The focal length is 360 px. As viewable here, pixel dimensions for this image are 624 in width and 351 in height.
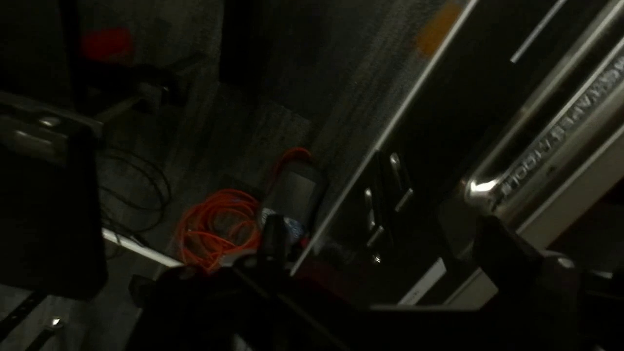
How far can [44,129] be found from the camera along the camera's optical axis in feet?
0.59

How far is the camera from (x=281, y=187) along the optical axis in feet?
3.72

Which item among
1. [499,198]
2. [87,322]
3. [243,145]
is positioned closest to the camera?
[499,198]

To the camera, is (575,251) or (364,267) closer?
(575,251)

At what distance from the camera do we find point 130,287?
1.46 metres

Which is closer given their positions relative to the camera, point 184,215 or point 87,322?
point 184,215

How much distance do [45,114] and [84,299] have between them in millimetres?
193

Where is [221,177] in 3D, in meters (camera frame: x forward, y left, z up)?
(1.207, 0.310, 0.001)

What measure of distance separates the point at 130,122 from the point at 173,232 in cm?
42.9

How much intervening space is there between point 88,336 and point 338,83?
1.62 metres

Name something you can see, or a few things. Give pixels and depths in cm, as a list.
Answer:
- handle (546,146): 18.5 cm
- floor (205,132): 113.9 cm

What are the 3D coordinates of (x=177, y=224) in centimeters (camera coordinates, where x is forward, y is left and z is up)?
(130.8, 49.8, -17.0)

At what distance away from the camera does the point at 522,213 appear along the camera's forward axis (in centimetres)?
18.4

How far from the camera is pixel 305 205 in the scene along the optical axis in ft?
3.74

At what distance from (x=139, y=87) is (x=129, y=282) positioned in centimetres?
144.5

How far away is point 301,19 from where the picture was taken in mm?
965

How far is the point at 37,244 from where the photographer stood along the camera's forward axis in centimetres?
28.2

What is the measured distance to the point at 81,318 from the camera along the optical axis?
159.4 cm
